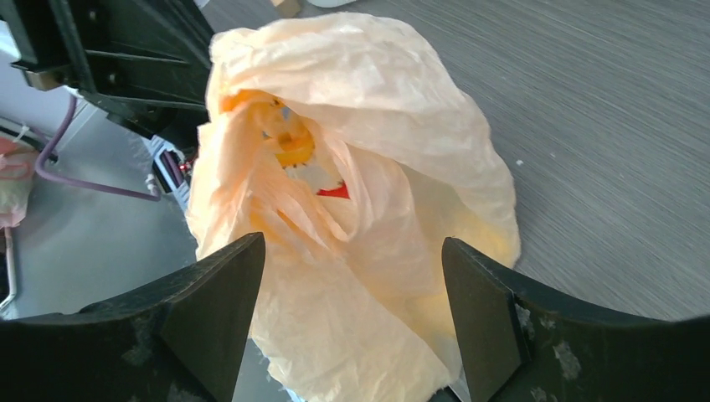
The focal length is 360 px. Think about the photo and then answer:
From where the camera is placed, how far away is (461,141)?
0.168m

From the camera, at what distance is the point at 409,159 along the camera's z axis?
159 mm

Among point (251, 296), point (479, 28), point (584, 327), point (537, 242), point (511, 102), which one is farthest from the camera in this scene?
point (479, 28)

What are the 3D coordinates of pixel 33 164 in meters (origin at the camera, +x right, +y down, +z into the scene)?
(-0.591, -0.069, 0.654)

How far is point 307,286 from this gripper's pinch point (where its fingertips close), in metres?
0.039

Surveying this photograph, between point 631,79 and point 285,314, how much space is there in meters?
0.364

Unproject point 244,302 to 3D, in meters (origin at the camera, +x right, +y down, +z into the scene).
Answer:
(-0.040, 0.035, 0.126)

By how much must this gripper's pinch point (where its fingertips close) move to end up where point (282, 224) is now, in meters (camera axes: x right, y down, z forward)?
(-0.030, -0.007, 0.011)

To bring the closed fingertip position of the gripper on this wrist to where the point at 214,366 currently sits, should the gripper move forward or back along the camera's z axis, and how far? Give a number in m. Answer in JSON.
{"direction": "back", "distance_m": 0.048}

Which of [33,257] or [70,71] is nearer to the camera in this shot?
[70,71]

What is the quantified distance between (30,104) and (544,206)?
2.685ft

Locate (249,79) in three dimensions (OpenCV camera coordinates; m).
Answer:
(-0.040, -0.046, 0.135)

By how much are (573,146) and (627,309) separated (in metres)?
0.144

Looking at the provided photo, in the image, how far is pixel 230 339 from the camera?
0.114 meters

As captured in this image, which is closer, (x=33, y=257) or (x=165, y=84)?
(x=165, y=84)

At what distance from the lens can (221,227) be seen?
0.143 meters

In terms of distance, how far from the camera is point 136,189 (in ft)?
1.803

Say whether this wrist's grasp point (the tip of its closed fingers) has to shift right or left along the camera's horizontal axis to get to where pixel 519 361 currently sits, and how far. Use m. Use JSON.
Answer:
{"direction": "right", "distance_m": 0.039}

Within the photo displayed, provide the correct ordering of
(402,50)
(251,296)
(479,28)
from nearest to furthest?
(251,296)
(402,50)
(479,28)

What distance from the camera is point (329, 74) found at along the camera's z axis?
140 millimetres

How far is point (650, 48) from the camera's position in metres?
0.328

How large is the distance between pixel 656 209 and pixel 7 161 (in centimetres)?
89.4

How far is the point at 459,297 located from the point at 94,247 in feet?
1.998

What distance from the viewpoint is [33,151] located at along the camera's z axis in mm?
655

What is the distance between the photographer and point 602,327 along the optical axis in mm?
53

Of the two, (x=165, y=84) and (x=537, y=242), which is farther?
(x=537, y=242)

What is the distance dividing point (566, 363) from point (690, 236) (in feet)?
1.021
